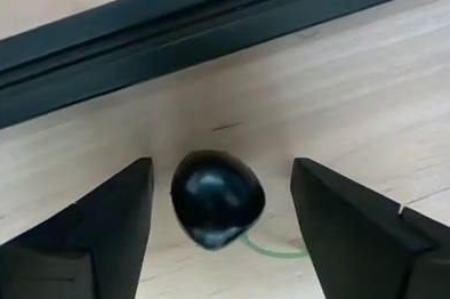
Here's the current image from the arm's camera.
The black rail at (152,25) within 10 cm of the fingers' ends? Yes
